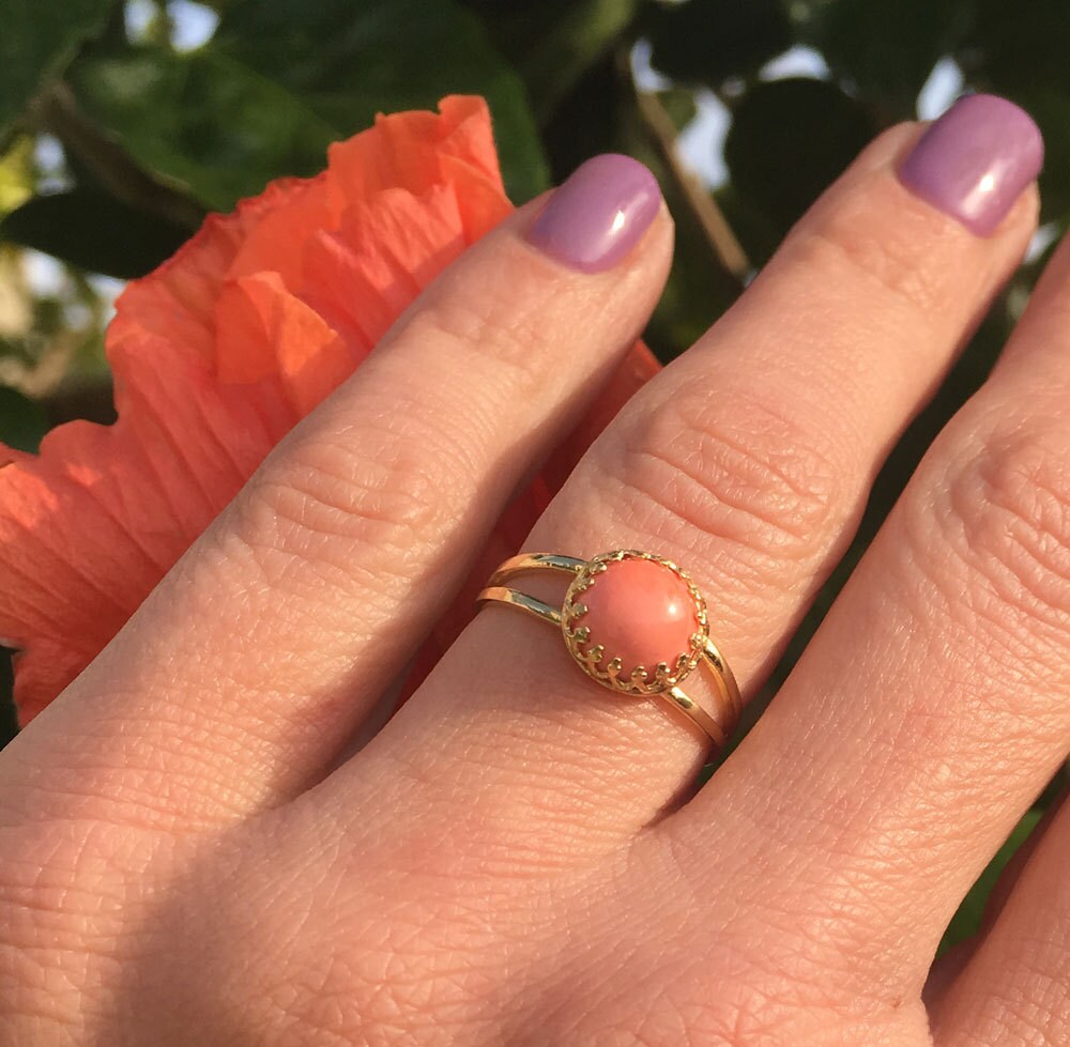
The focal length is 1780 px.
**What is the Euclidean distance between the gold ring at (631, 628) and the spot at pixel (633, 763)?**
1.1 centimetres.

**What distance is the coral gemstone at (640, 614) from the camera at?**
11.7 centimetres.

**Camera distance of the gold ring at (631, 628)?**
11.7 centimetres.

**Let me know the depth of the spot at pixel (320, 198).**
12.6 centimetres.

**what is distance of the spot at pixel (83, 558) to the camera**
12.1 centimetres.

